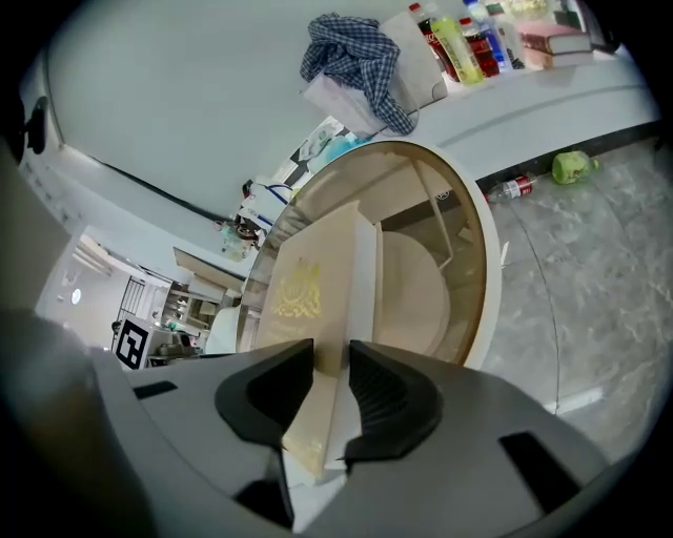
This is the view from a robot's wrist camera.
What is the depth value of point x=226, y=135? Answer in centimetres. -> Roughly 50.9 centimetres.
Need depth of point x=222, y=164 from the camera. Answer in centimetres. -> Somewhere near 65.6 centimetres.
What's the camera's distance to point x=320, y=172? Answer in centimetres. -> Its depth is about 42.3 centimetres.
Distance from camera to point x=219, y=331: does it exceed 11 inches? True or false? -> True
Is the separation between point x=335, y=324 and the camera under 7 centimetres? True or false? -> False
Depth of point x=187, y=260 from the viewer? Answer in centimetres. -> 129.6 centimetres from the camera.
